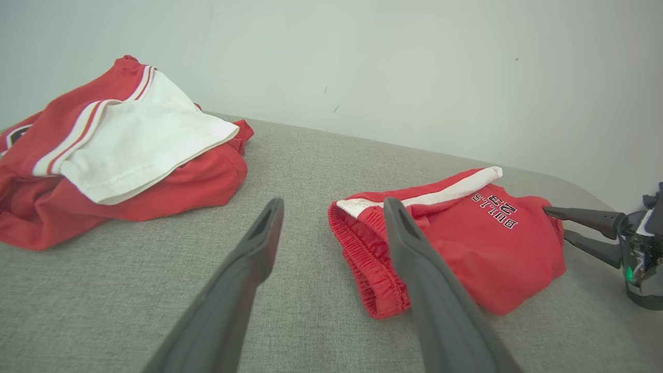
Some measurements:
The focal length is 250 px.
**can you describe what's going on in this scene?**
red and white clothing or fabric lies in two heaps on a grey surface in front of a pale wall. two dark gripper fingers reach in from the bottom, and another dark gripper is at the right, by the fabric with lettering on it.

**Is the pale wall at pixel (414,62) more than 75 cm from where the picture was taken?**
No

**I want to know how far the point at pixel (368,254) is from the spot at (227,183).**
14.1 cm

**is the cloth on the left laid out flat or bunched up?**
bunched up in a loose heap

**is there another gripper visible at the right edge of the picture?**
yes, a dark one

